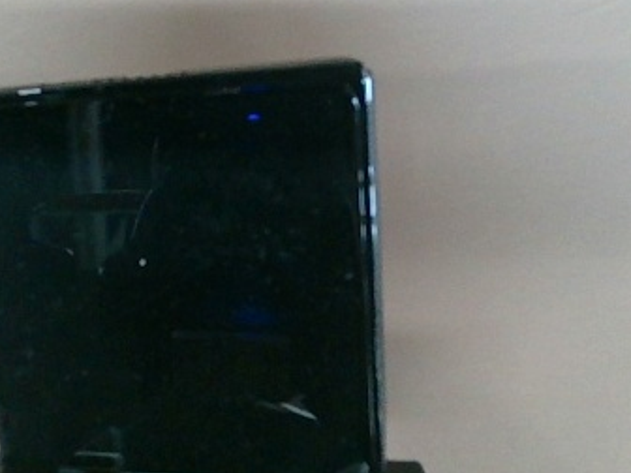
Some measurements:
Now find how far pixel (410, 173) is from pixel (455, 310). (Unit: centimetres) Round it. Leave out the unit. 4
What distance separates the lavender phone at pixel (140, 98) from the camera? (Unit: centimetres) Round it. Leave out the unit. Not in frame.
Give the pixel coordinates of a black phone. (164, 276)
